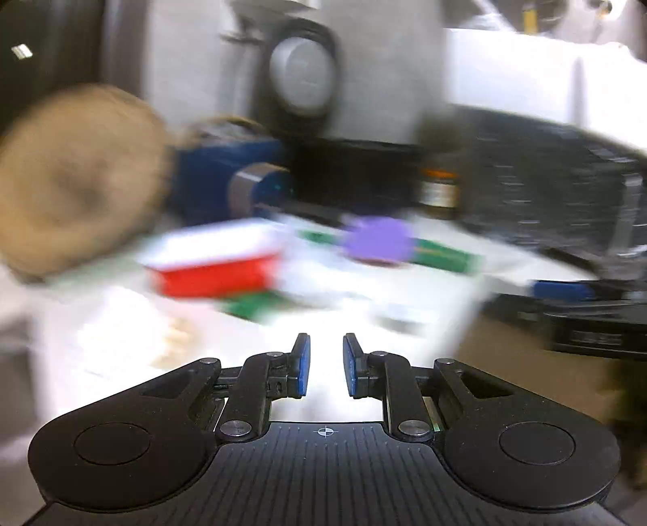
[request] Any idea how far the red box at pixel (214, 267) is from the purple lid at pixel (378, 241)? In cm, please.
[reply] Straight line: 24.2 cm.
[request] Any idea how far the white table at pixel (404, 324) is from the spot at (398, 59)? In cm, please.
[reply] Straight line: 72.0 cm.
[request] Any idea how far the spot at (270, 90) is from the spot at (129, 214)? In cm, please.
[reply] Straight line: 40.2 cm.
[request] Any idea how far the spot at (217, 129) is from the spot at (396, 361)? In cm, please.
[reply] Straight line: 51.0 cm.
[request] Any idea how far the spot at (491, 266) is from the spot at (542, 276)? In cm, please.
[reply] Straight line: 10.7 cm.
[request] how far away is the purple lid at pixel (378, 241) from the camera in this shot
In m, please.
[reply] It's about 0.458 m away.
